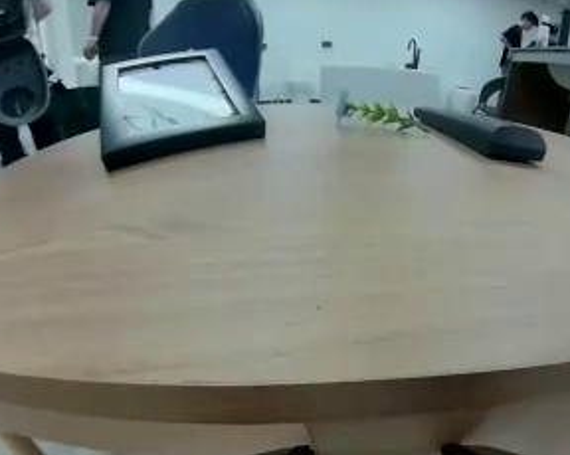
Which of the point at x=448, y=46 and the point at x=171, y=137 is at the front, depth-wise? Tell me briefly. The point at x=171, y=137 is closest.
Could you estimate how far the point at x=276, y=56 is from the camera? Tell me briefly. Around 4.989 m.
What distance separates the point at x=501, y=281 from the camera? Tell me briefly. About 0.063 m.
